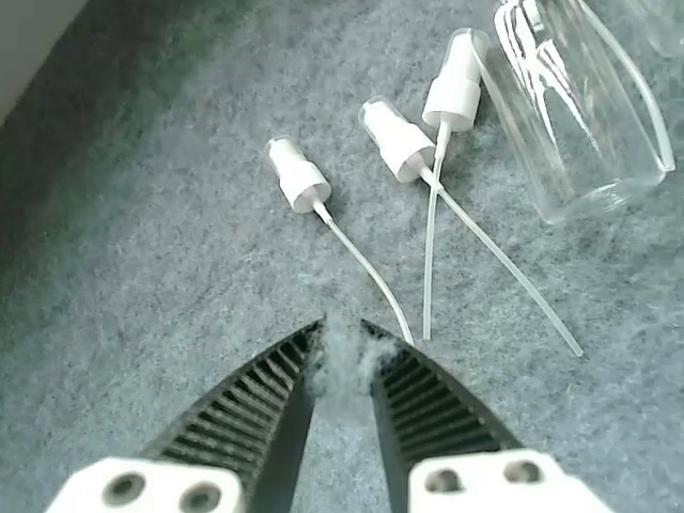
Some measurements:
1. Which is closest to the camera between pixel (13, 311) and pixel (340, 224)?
Pixel (340, 224).
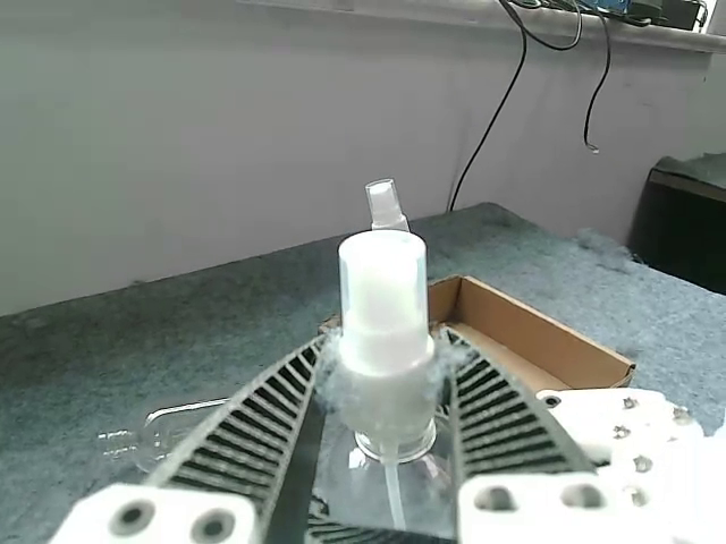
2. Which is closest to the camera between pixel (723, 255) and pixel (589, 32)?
Pixel (589, 32).
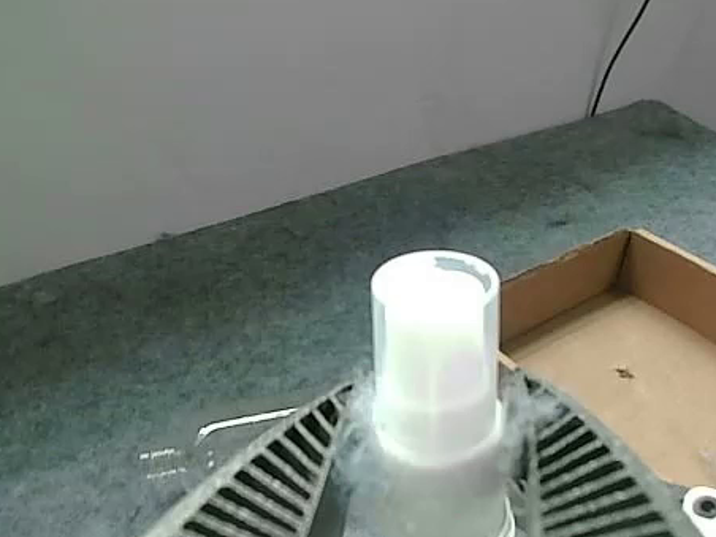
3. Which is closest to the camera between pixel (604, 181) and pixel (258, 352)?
Pixel (258, 352).
